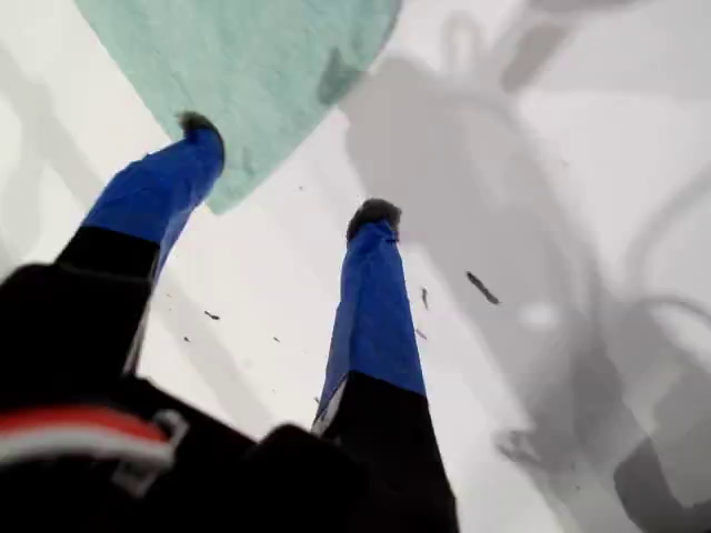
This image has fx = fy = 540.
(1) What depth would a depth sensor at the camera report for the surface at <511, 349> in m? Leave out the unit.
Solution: 0.241
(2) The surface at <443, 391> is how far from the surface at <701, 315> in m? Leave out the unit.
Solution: 0.116
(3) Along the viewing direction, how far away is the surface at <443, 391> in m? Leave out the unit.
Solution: 0.269
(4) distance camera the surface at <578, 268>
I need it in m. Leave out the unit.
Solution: 0.213
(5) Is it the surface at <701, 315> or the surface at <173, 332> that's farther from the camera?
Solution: surface at <173, 332>
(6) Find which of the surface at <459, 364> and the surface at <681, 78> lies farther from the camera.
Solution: surface at <459, 364>
